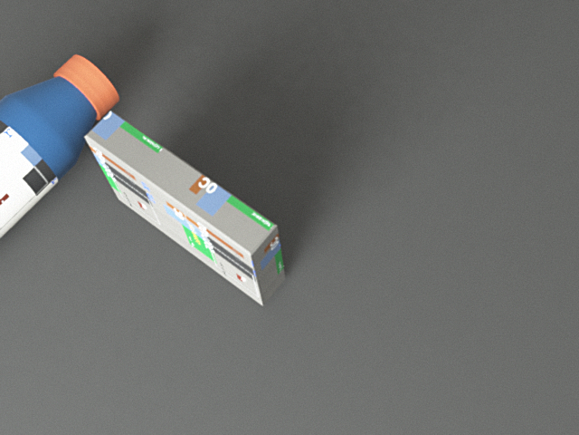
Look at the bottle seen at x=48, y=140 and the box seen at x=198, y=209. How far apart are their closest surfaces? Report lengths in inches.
0.8 in
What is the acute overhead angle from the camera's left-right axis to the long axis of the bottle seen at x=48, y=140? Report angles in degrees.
51°
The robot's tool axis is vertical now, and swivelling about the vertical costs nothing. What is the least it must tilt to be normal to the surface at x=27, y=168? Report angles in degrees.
57°
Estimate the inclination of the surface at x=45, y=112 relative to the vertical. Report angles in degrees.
59°
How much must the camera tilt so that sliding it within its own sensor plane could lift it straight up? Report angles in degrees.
64°
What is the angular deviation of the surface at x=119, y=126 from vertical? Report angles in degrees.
90°
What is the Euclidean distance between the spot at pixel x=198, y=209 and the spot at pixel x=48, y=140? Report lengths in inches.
3.6 in
